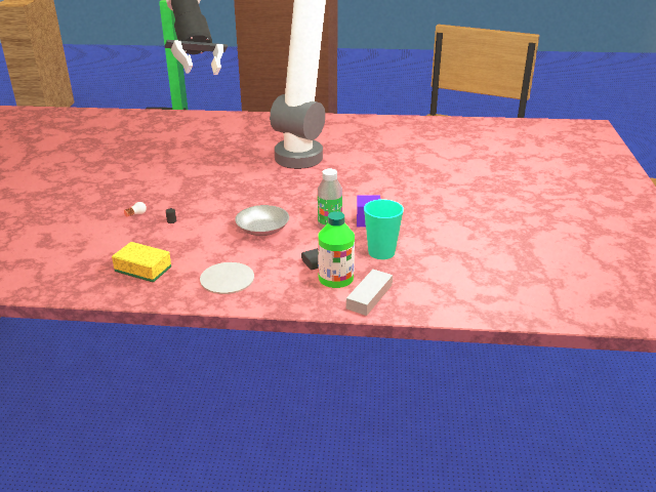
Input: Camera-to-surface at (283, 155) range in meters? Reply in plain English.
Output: 1.68 m or so.
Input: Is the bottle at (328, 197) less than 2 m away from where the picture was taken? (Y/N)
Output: Y
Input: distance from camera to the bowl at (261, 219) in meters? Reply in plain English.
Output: The depth is 1.46 m.
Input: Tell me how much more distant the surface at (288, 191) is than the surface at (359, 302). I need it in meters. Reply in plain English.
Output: Around 0.41 m deeper.
